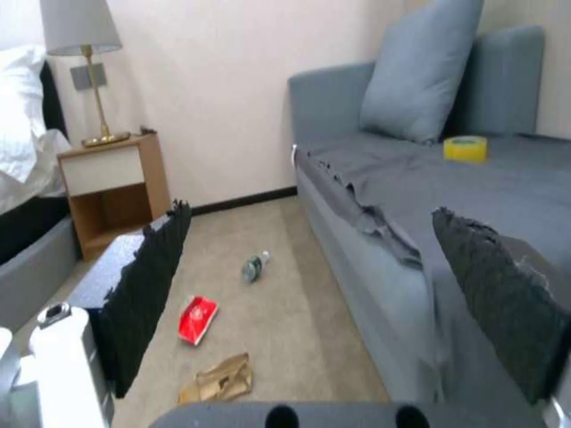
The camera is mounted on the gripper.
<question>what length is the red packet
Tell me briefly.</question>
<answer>The physical length of the red packet comes to roughly 14.4 cm.</answer>
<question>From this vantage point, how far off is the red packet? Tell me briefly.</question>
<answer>The camera is separated from the red packet by 94.4 cm.</answer>
